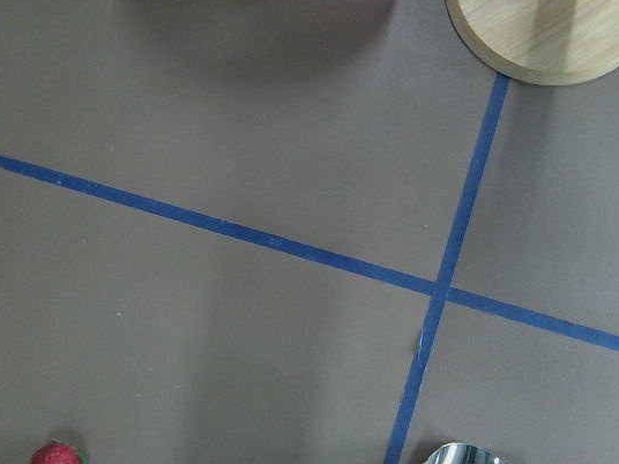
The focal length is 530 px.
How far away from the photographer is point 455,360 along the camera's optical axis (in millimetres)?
363

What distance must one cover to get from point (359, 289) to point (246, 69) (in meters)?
0.18

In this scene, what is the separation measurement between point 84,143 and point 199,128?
0.285 feet

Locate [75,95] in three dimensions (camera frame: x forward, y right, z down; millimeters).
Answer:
(402, -174, -102)

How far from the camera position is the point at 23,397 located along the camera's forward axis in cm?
39.2

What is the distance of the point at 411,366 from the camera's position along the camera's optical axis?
0.37m

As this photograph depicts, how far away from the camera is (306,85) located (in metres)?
0.39

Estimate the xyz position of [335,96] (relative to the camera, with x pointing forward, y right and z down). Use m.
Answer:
(0.382, 0.019, -0.097)

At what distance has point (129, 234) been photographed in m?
0.39

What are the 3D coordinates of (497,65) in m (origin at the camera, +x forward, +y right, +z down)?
(0.367, 0.130, -0.116)

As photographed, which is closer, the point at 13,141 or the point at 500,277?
the point at 500,277

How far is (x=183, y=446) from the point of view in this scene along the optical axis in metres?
0.38

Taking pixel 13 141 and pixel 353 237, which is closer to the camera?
pixel 353 237

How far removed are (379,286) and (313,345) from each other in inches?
2.43

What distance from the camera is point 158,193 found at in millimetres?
391

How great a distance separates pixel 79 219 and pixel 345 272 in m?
0.20

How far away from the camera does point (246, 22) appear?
15.42 inches

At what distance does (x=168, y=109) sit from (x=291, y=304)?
0.17 meters

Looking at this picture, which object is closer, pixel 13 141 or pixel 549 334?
pixel 549 334

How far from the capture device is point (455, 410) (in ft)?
1.19

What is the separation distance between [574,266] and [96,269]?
337 millimetres
